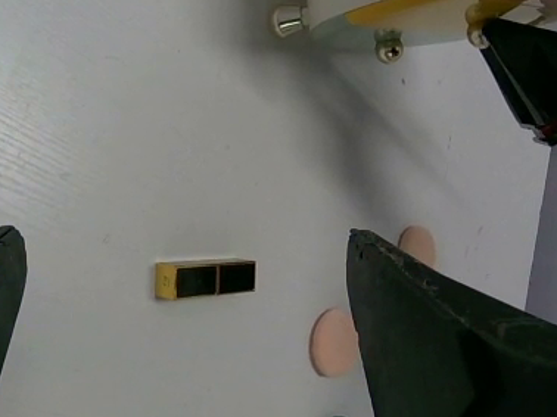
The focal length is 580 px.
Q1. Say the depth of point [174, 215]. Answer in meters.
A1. 0.401

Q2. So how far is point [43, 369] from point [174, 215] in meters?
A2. 0.131

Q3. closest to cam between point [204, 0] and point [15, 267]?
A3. point [15, 267]

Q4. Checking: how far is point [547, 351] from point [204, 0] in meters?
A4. 0.389

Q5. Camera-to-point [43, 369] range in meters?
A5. 0.333

